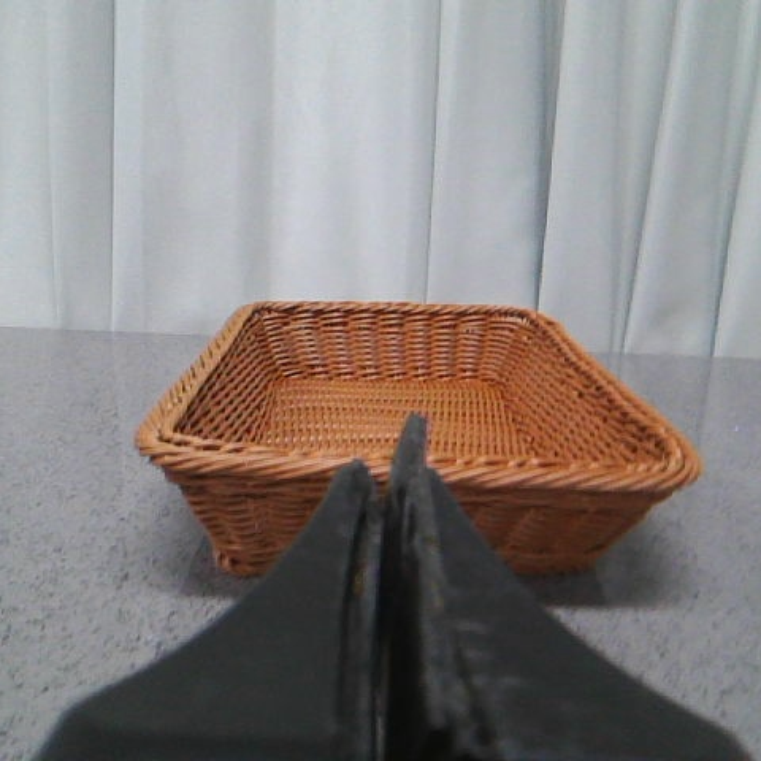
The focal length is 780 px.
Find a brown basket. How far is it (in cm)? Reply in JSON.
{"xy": [282, 413], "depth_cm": 54.3}
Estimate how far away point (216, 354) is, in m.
0.47
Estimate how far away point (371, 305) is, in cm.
63.6
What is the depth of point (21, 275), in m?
0.79
